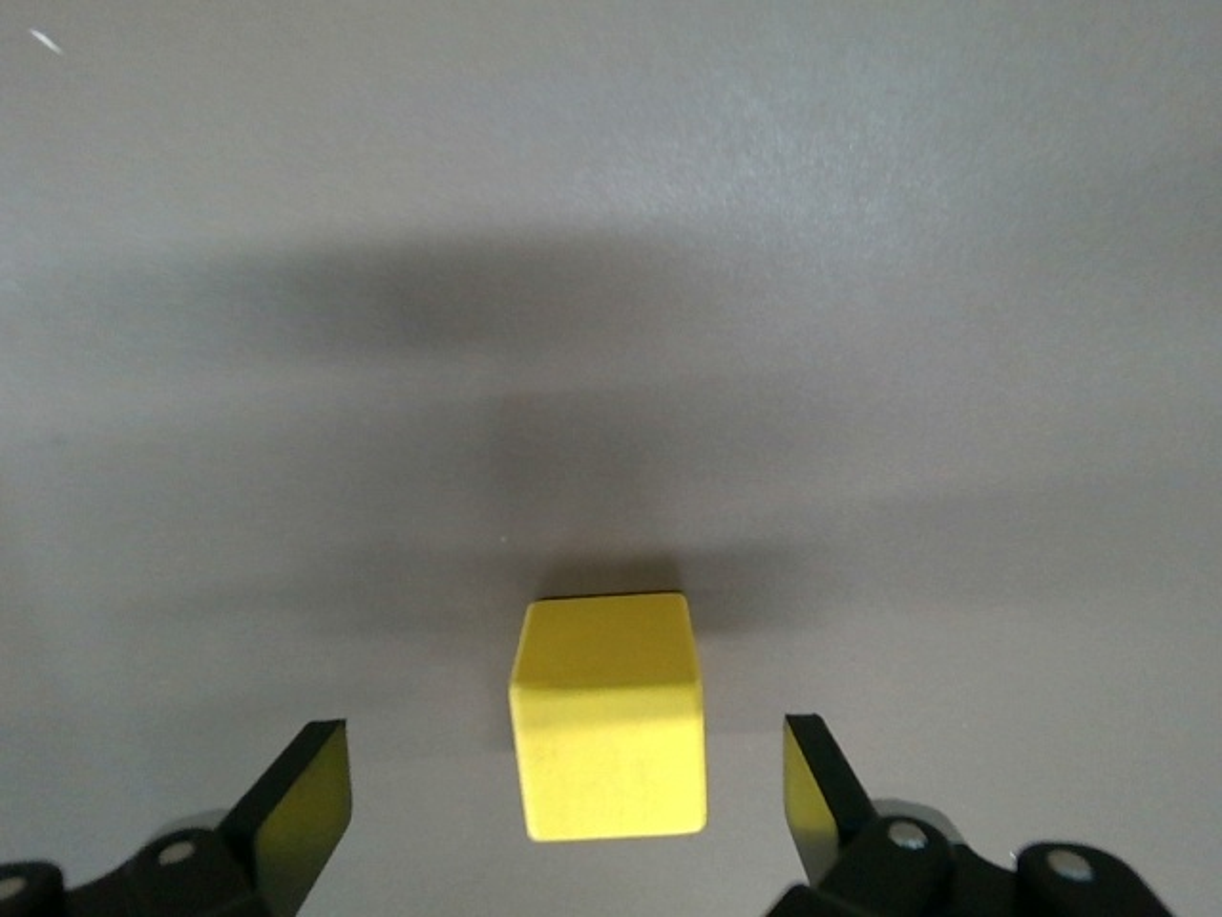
(1) open gripper how much for the yellow block @ <604, 686>?
Solution: 0.048 m
